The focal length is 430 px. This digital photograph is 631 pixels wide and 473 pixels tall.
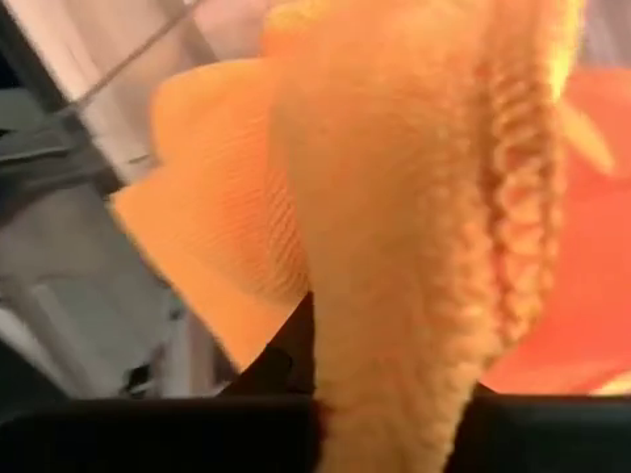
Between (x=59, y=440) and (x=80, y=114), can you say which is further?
(x=80, y=114)

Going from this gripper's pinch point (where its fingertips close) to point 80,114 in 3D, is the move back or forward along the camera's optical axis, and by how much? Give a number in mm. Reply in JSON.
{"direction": "forward", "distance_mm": 129}

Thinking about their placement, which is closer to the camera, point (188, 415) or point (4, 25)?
point (188, 415)

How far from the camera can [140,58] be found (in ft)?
0.712

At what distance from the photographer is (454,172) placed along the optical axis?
7.2 cm

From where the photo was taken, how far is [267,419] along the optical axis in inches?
1.36

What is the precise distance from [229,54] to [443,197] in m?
0.168

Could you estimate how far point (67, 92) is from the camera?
0.770 feet

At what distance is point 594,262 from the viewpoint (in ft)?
0.443

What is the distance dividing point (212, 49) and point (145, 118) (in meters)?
0.055

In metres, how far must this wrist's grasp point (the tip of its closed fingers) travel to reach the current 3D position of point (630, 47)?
0.159

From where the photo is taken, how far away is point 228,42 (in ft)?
0.665

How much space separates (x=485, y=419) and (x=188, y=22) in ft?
0.719

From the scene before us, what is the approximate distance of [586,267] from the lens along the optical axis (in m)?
0.135

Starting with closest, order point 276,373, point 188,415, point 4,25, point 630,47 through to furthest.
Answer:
point 188,415, point 276,373, point 630,47, point 4,25

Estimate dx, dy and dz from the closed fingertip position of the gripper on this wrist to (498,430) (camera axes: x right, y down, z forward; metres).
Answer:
(0.010, -0.003, -0.073)

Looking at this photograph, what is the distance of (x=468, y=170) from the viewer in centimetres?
7.2

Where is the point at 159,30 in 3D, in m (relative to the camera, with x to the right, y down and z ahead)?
(-0.078, -0.103, 0.209)

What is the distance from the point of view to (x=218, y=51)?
0.673 ft

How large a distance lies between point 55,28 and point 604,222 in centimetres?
26.8

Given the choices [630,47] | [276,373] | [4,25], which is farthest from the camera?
[4,25]

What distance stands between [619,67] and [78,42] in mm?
255

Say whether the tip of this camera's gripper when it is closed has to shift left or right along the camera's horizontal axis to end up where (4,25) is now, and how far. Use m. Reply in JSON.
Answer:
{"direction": "left", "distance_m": 0.176}

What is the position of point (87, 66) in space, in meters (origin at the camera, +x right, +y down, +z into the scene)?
(-0.125, -0.093, 0.226)

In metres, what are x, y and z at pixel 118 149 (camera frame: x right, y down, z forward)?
(-0.114, -0.050, 0.240)

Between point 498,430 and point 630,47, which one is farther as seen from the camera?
point 630,47

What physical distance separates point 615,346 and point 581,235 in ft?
0.116
